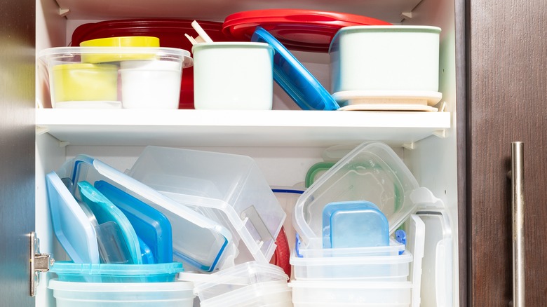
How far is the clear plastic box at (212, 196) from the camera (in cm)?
149.2
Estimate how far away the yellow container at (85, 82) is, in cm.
136.9
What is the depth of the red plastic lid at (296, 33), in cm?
142.2
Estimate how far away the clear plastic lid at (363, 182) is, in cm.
151.3
